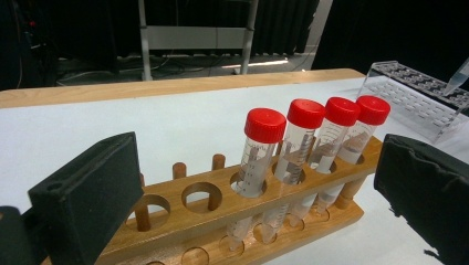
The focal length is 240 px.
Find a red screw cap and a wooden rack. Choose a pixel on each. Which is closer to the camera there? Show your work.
Red screw cap: at (375, 107), depth ≈ 15.1 cm
Wooden rack: at (176, 234), depth ≈ 11.9 cm
Depths: 11.9 < 15.1
Closer to the camera: wooden rack
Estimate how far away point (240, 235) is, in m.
0.179
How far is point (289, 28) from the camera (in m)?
2.400
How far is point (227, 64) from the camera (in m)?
2.189
